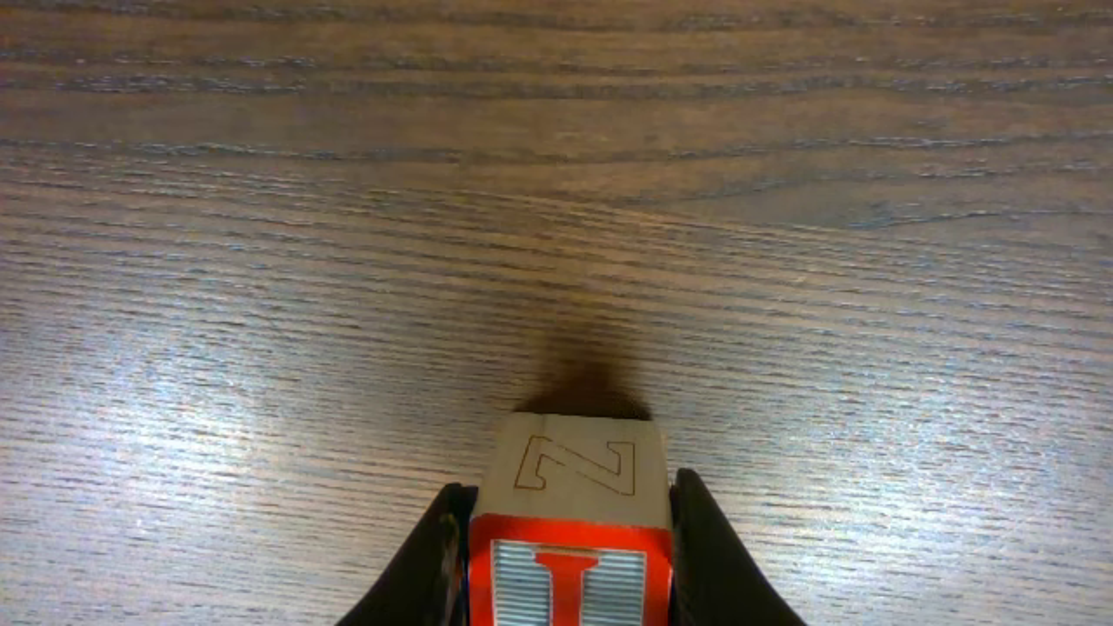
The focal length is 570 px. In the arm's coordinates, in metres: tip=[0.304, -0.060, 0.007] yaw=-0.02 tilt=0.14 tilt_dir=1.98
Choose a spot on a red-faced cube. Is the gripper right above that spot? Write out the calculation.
Red-faced cube: pixel (569, 541)
Where the gripper would land: (551, 513)
Gap right in the image ≈ 0.004 m
Gap up in the image ≈ 0.008 m (measured parallel to the ground, though from here the point appears below the landing spot)
Image right, in the arm's axes = (cos(yaw), sin(yaw)) = (cos(-0.02), sin(-0.02)) = (1.000, -0.020)
Image up, in the arm's axes = (-sin(yaw), cos(yaw)) = (0.020, 1.000)
Move = gap right * image right + gap up * image up = 0.004 * (1.000, -0.020) + 0.008 * (0.020, 1.000) = (0.004, 0.008) m
Goal = tip + move = (0.304, -0.060) + (0.004, 0.008) = (0.308, -0.052) m
Length of the move = sqrt(0.004^2 + 0.008^2) = 0.009 m
Lined up (within 0.02 m)? 0.009 < 0.02, so yes
